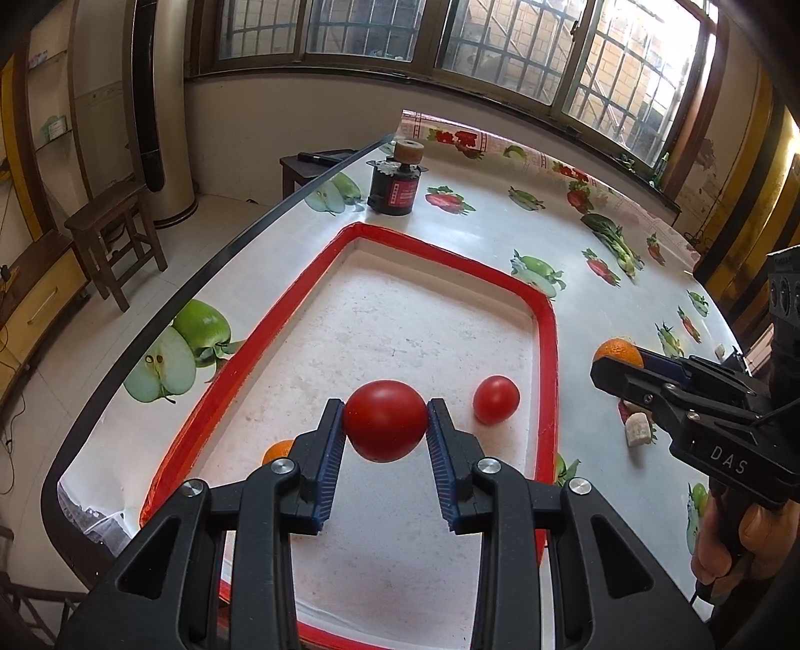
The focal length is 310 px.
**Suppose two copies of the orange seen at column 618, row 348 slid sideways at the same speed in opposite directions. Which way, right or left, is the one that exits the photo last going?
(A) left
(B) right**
(A)

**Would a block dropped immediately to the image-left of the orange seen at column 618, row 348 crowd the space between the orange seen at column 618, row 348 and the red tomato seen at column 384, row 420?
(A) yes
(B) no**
(A)

